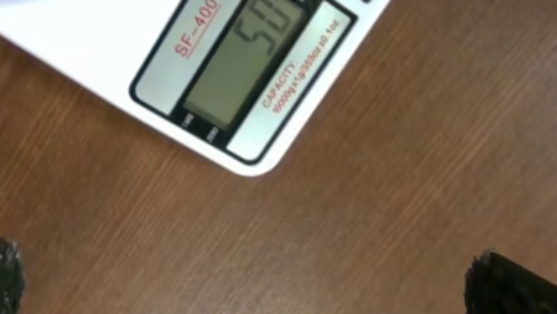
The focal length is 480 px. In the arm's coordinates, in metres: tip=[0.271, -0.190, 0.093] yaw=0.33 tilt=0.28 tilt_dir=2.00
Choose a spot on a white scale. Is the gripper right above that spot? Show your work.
White scale: at (208, 22)
Spot straight below the gripper: (257, 155)
Error right in the picture ~ -0.018 m
Error up in the picture ~ 0.049 m
Picture right, in the arm's axes = (cos(yaw), sin(yaw)) = (cos(0.33), sin(0.33)) = (0.946, 0.324)
Picture up, in the arm's axes = (-sin(yaw), cos(yaw)) = (-0.324, 0.946)
Move = error right * picture right + error up * picture up = -0.018 * (0.946, 0.324) + 0.049 * (-0.324, 0.946) = (-0.033, 0.041) m
Target = tip + move = (0.271, -0.190) + (-0.033, 0.041) = (0.238, -0.149) m
Length of the move = sqrt((-0.033)**2 + 0.041**2) = 0.053 m
Lined up (within 0.02 m)? 0.053 >= 0.02, so no
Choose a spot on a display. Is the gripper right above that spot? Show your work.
Display: at (267, 25)
Spot straight below the gripper: (257, 155)
Error right in the picture ~ 0.003 m
Error up in the picture ~ 0.048 m
Picture right, in the arm's axes = (cos(yaw), sin(yaw)) = (cos(0.33), sin(0.33)) = (0.946, 0.324)
Picture up, in the arm's axes = (-sin(yaw), cos(yaw)) = (-0.324, 0.946)
Move = error right * picture right + error up * picture up = 0.003 * (0.946, 0.324) + 0.048 * (-0.324, 0.946) = (-0.013, 0.046) m
Target = tip + move = (0.271, -0.190) + (-0.013, 0.046) = (0.258, -0.144) m
Length of the move = sqrt((-0.013)**2 + 0.046**2) = 0.048 m
Lined up (within 0.02 m)? 0.048 >= 0.02, so no
